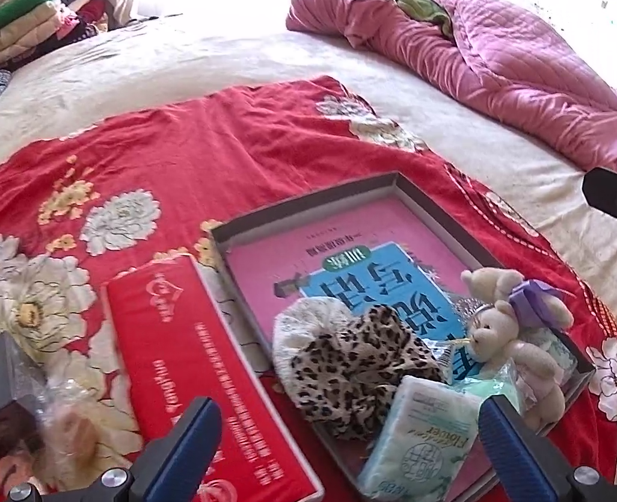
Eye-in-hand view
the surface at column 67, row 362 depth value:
27.1 centimeters
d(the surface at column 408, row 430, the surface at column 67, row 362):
29.0 centimeters
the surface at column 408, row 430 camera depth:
17.9 centimeters
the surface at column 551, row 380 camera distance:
21.1 centimeters
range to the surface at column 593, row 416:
23.5 centimeters
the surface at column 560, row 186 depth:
49.1 centimeters
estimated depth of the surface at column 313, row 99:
61.7 centimeters
